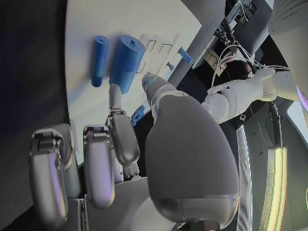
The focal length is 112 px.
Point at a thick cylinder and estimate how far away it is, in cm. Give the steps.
Position in the image: (126, 63)
Edge pixels: (114, 59), (137, 69)
Size in the image = √((137 − 114)² + (69 − 59)²) = 25 px
Physical size ≈ 3.0 cm
Distance = focal length × physical size ÷ size in the image = 112 × 3.0 ÷ 25 = 13.4 cm
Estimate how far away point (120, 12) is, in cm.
9.9
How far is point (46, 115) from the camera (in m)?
0.11
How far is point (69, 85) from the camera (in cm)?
11.2
